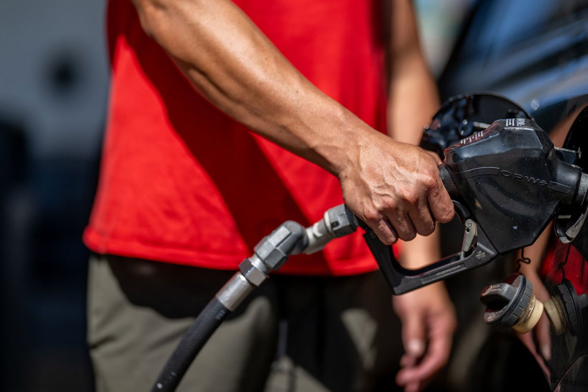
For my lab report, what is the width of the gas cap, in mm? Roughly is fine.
68
